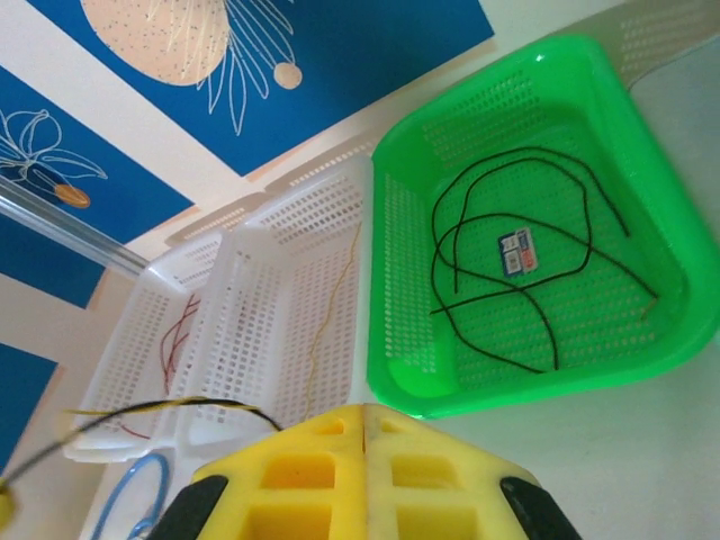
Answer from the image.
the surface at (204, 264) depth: 78.0cm
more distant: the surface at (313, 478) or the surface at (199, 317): the surface at (199, 317)
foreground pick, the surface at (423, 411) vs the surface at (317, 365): the surface at (423, 411)
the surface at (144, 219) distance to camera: 82.3cm
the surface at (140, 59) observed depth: 54.0cm
